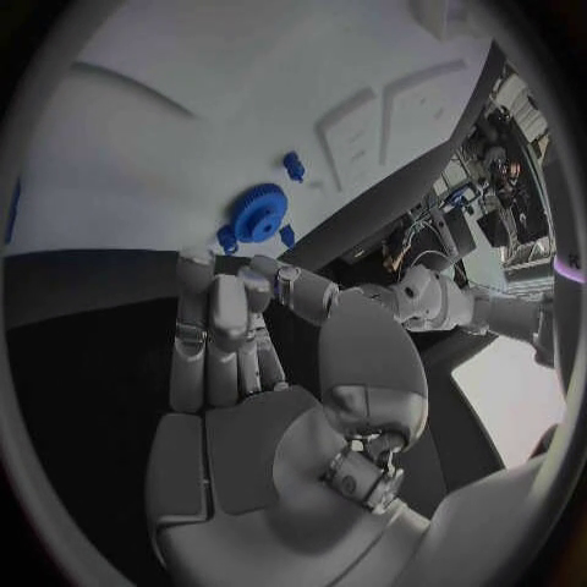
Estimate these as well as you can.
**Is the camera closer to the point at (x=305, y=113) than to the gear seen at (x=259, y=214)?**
Yes

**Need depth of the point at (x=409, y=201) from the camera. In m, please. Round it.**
0.40

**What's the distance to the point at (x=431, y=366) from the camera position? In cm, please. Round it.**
165

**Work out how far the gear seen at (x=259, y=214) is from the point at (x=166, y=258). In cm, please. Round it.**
12

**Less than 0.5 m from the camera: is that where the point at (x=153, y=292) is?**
Yes

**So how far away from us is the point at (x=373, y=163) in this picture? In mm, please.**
164

